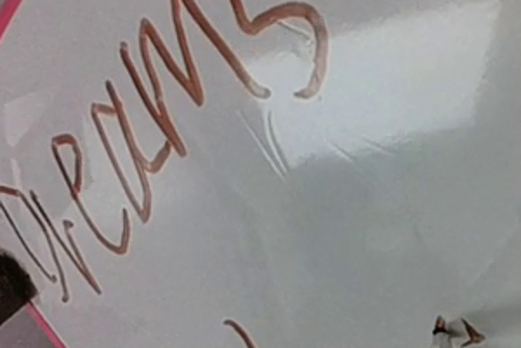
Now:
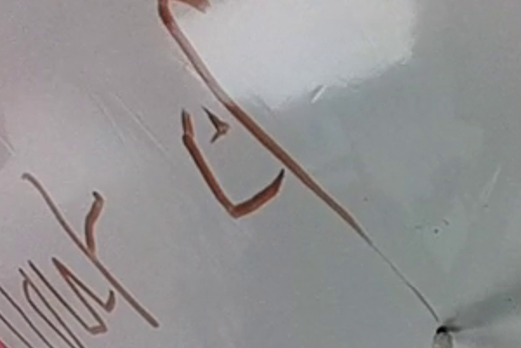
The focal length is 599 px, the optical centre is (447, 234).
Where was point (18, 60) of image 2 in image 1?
[248, 224]
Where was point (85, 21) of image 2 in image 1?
[346, 215]
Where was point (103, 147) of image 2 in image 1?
[336, 322]
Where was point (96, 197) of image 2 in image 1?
out of view
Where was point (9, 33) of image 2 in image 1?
[241, 198]
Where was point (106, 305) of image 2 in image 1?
out of view
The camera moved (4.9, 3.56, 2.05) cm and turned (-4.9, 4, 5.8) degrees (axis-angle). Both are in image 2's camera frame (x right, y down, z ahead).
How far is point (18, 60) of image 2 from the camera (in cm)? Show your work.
Match in image 1: (248, 224)
Lens distortion: too large to triangulate
Depth ≈ 12.3 cm
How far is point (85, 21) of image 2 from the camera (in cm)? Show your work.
Match in image 1: (346, 215)
Lens distortion: too large to triangulate
Depth ≈ 11.4 cm
